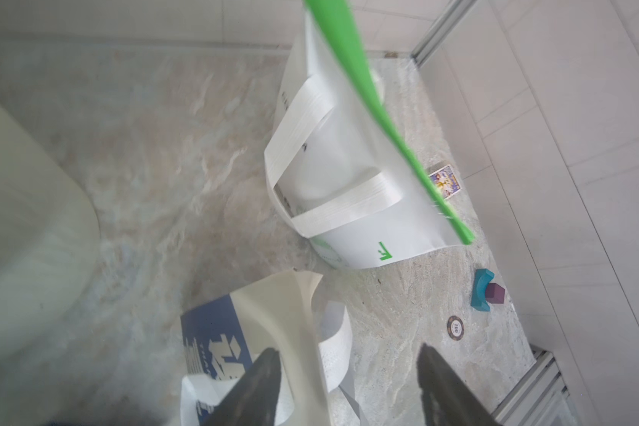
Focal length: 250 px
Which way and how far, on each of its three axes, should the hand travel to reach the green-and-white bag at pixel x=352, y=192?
0.1cm to the right / 0.2cm up / 14.0cm forward
